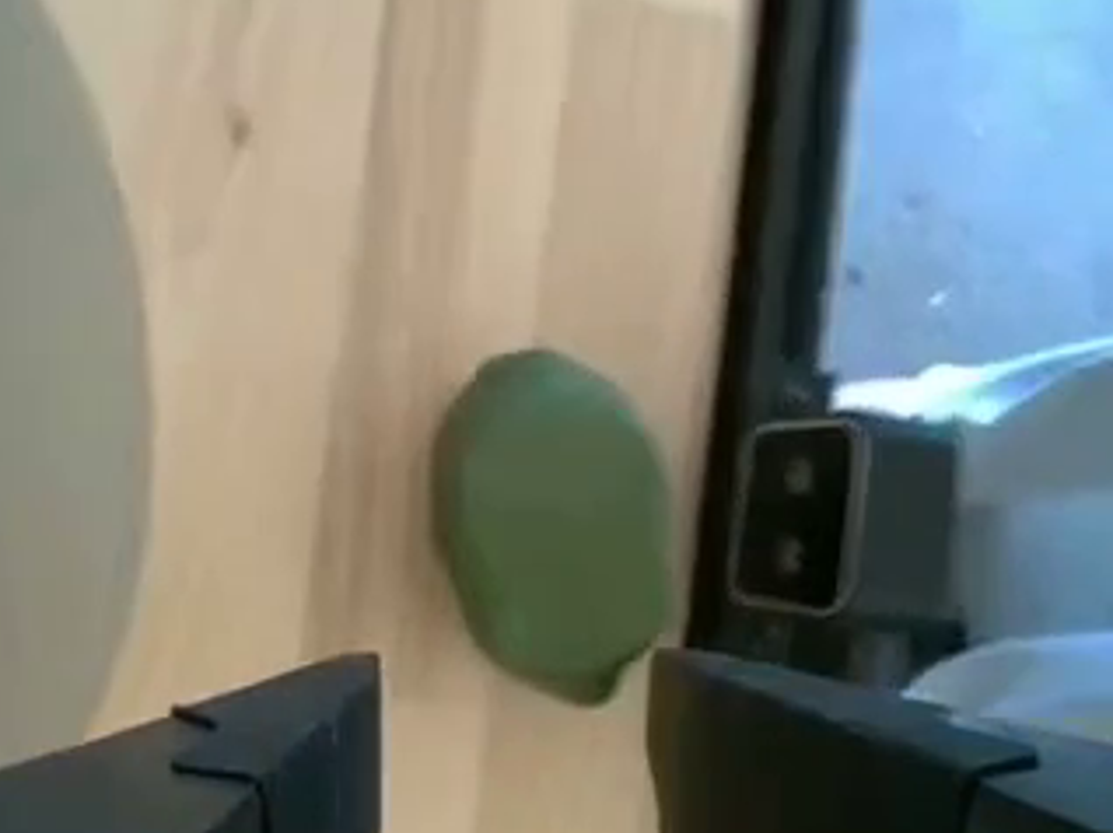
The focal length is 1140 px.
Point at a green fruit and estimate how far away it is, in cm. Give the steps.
Location: (551, 495)
Opposite edges: (553, 355), (553, 694)
Span in the image = 694 - 355 = 339 px
Real span ≈ 7.4 cm
Distance = focal length × real span / span in the image = 1140 × 7.4 / 339 = 24.9 cm
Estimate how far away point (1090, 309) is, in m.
1.277
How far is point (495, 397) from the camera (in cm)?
24.7
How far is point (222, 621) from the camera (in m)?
0.266
